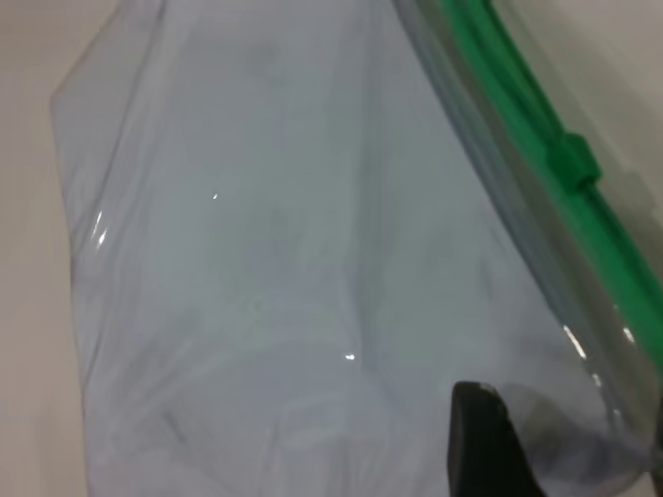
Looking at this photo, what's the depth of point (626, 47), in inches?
6.2 inches
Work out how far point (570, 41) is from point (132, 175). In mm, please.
207 millimetres
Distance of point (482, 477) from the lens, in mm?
89 millimetres
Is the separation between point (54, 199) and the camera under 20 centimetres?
No
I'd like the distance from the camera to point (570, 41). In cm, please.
16.6 centimetres
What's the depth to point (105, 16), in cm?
34.5 centimetres
